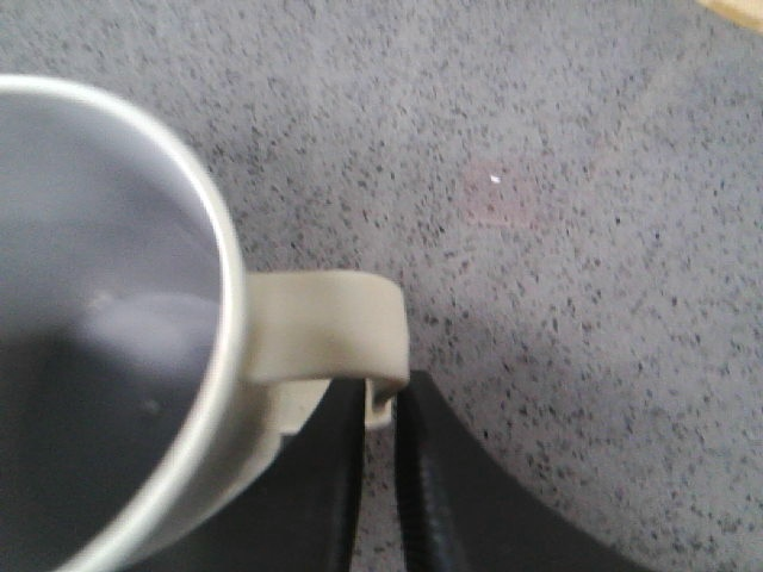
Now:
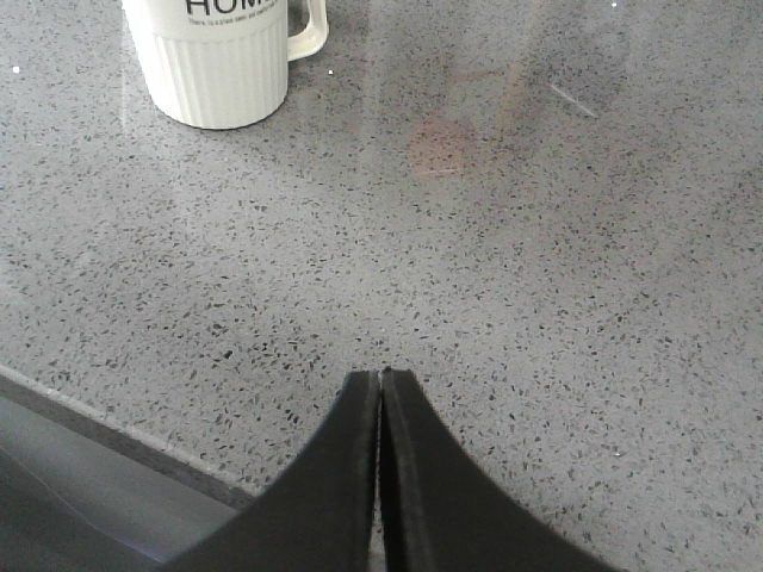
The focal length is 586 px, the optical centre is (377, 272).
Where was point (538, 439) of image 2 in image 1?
out of view
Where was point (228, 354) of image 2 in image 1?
out of view
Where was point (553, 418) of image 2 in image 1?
out of view
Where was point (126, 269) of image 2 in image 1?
out of view
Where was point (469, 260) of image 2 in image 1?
out of view
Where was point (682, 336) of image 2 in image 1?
out of view
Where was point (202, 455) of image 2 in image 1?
out of view
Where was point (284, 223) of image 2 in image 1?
out of view
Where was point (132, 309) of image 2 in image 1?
out of view
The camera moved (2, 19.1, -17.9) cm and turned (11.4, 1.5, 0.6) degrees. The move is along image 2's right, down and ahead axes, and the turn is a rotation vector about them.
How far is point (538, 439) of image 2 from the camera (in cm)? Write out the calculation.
In image 1: out of view, so can't triangulate
Estimated depth: about 22.3 cm
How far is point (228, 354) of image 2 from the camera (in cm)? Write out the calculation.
In image 1: out of view, so can't triangulate
Estimated depth: about 23.2 cm
